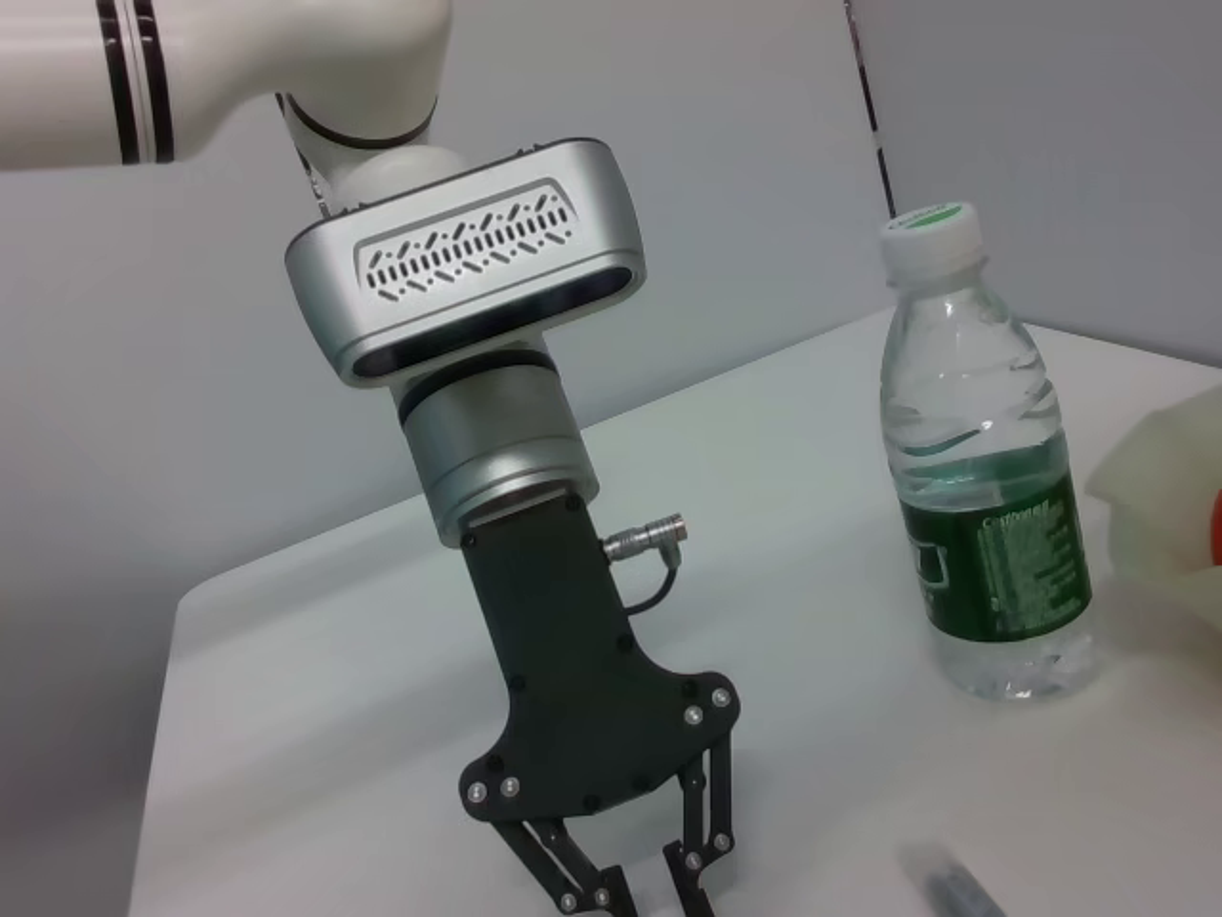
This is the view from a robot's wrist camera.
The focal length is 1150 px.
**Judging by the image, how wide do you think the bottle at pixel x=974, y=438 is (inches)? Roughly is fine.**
Looks like 2 in.

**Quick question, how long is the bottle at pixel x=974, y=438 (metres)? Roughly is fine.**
Around 0.18 m long.

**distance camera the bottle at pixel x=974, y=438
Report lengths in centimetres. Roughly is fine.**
It's 38 cm away.

